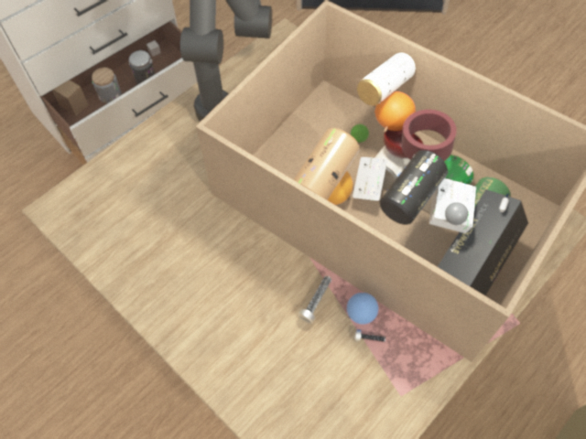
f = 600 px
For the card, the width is 4.9 cm.
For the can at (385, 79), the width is 5.1 cm.
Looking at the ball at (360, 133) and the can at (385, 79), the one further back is the ball.
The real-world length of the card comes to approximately 8.4 cm.
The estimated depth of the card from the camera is 118.8 cm.
